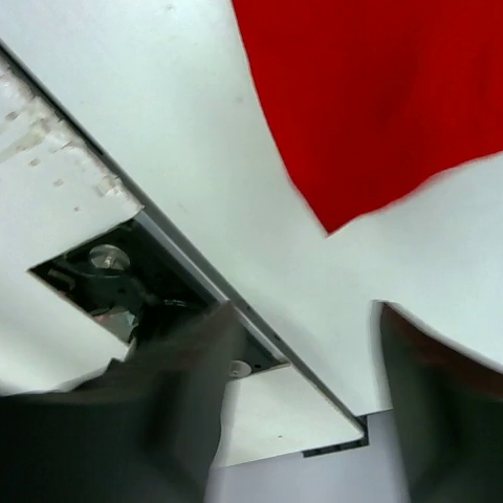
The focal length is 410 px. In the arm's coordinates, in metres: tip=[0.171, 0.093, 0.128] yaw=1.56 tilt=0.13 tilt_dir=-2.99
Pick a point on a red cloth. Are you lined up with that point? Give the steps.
Red cloth: at (383, 94)
Where the gripper would land: (312, 143)
Error right in the picture ≈ 0.039 m
Error up in the picture ≈ 0.028 m
Picture right, in the arm's axes = (cos(yaw), sin(yaw)) = (cos(1.56), sin(1.56)) = (0.011, 1.000)
Picture up, in the arm's axes = (-sin(yaw), cos(yaw)) = (-1.000, 0.011)
Move = error right × picture right + error up × picture up = 0.039 × (0.011, 1.000) + 0.028 × (-1.000, 0.011) = (-0.028, 0.039) m
Goal = tip + move = (0.171, 0.093) + (-0.028, 0.039) = (0.143, 0.132) m
Length of the move = √((-0.028)² + 0.039²) = 0.048 m
Lined up (within 0.02 m)? 0.048 ≥ 0.02, so no
